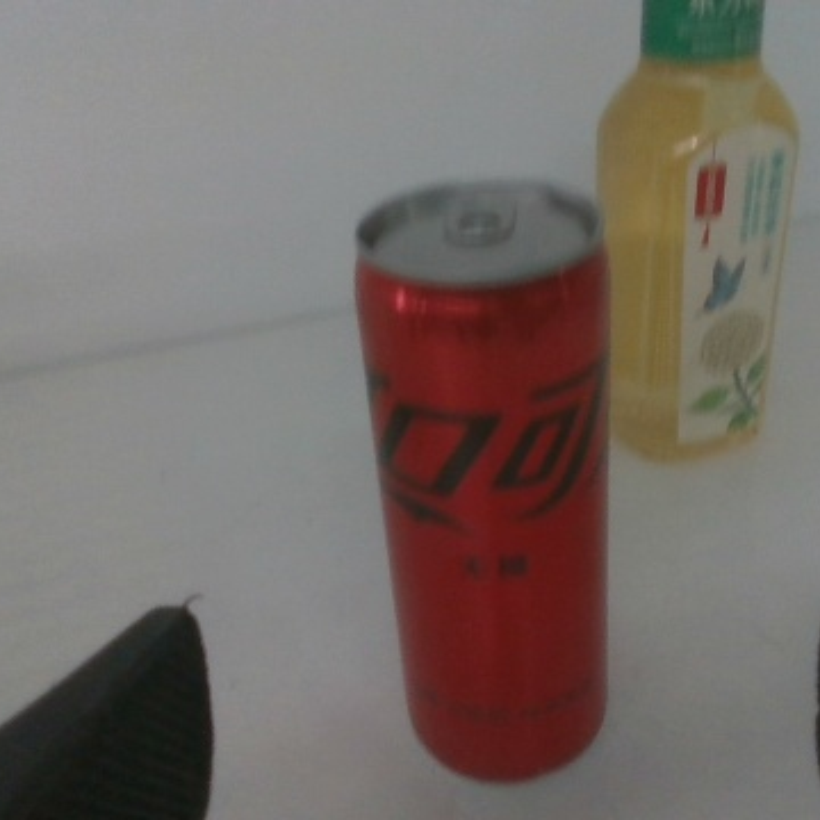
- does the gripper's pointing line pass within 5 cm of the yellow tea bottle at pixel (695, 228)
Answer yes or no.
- No
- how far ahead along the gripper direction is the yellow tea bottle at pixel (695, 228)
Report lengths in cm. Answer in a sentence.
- To be level with the yellow tea bottle at pixel (695, 228), the gripper must still advance 24.7 cm.
